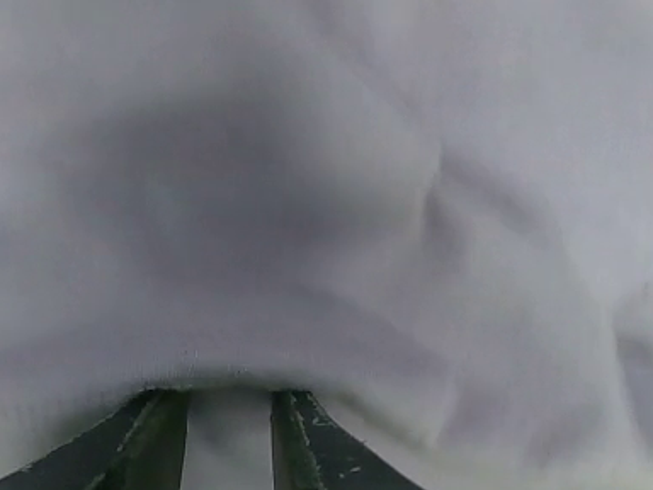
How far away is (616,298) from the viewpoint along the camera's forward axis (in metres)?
0.181

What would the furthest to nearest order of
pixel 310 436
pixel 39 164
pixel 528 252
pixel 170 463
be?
pixel 528 252 > pixel 39 164 > pixel 170 463 > pixel 310 436

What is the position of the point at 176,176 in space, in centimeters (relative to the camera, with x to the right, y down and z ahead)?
(-3.4, -1.5, 15.0)

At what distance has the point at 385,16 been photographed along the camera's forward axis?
0.158m

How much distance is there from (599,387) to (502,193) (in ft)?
0.186

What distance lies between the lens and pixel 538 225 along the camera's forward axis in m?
0.174

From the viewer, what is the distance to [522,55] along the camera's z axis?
17.1 centimetres

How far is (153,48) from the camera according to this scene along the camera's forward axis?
0.143m

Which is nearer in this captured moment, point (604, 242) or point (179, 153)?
point (179, 153)

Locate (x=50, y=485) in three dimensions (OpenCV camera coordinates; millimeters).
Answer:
(-33, 29, 75)

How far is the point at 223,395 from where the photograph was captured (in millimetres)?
157

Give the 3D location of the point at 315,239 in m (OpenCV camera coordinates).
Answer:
(-0.003, -0.001, 0.157)

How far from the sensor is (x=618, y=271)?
0.595ft

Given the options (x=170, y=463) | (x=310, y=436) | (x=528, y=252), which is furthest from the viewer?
(x=528, y=252)

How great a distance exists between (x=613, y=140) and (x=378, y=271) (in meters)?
0.071

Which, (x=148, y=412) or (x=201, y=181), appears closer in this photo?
(x=148, y=412)

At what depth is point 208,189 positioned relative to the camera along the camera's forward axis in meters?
0.151

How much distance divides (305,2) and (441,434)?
107mm

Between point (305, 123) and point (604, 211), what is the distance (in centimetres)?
8.4

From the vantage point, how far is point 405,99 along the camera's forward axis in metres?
0.163

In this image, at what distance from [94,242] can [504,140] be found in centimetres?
10.2

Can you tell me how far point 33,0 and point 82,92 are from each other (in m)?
0.021

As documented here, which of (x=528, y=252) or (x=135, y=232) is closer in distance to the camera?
(x=135, y=232)
